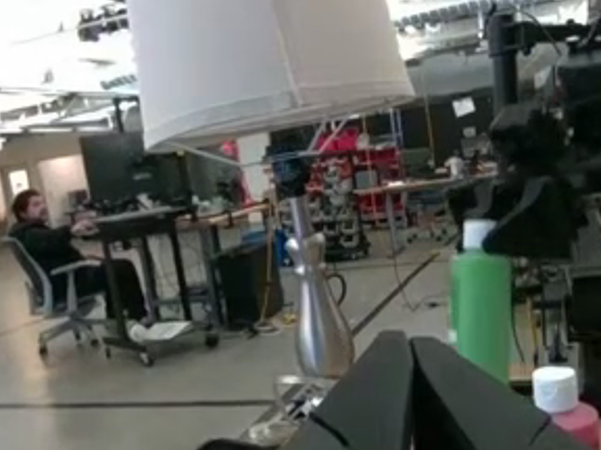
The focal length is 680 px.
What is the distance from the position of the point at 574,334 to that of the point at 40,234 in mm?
3492

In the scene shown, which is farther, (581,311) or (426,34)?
(426,34)

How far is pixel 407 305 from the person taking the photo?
3399mm

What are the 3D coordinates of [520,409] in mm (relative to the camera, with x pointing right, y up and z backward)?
(25, -21, -75)

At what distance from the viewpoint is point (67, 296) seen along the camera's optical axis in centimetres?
375.6

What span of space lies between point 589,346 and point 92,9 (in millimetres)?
4997

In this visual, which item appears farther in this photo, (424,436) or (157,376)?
(157,376)

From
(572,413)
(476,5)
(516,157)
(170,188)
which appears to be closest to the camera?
(572,413)

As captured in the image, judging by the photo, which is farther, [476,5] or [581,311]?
[476,5]

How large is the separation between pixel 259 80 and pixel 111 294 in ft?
11.16

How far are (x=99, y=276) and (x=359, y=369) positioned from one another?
3864 millimetres

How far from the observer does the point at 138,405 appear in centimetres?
287.4

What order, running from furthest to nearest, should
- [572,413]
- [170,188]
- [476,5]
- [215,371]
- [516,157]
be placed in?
[476,5], [170,188], [215,371], [516,157], [572,413]

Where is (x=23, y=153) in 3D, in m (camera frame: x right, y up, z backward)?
(-2.068, 0.537, -5.241)

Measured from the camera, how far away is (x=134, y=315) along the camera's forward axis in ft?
12.46

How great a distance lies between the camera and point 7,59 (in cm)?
494.9

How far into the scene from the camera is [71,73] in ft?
16.70

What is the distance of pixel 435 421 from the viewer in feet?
0.27

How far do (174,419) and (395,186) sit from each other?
7.586ft

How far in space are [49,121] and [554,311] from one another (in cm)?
505.7

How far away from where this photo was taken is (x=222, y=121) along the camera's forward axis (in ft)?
1.56

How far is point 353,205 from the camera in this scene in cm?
449.8

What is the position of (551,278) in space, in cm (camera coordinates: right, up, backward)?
(22.8, -4.8, -59.6)
